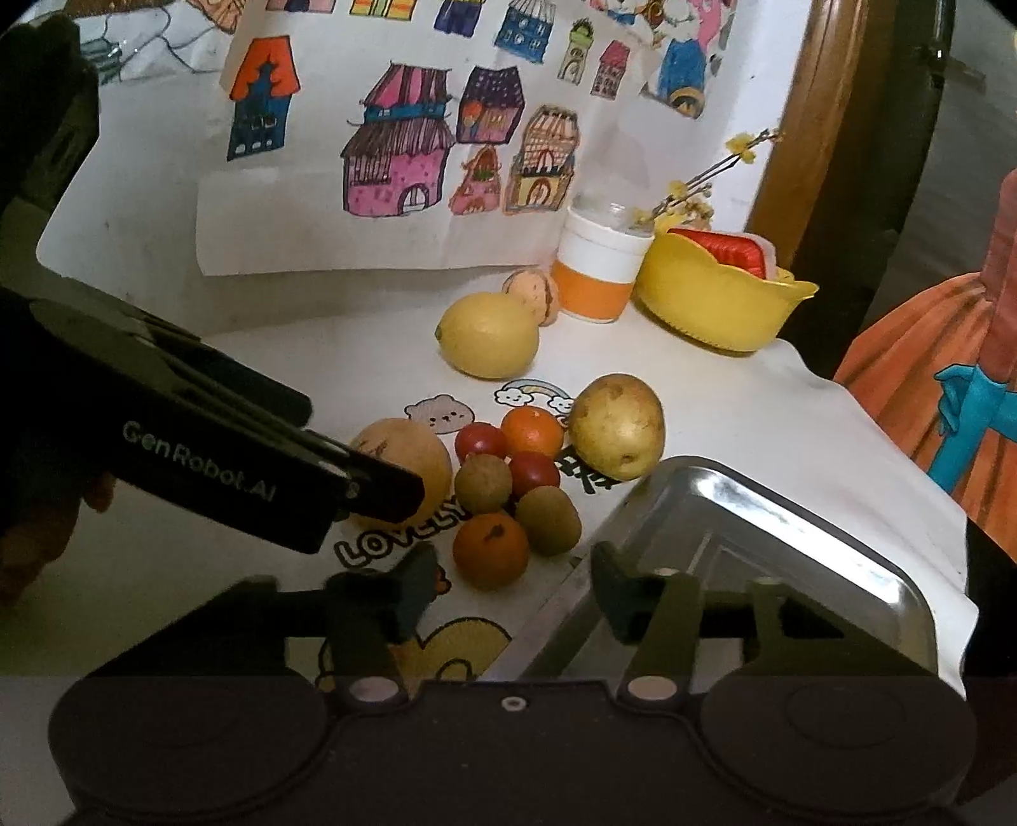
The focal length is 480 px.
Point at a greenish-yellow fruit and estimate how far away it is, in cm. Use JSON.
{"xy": [489, 337], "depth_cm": 27.2}
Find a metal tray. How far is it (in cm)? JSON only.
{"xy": [697, 517], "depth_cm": 23.8}
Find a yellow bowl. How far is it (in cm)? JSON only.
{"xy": [725, 308], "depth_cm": 39.9}
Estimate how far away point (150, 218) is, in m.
0.20
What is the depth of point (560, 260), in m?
0.41
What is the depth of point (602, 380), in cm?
24.1
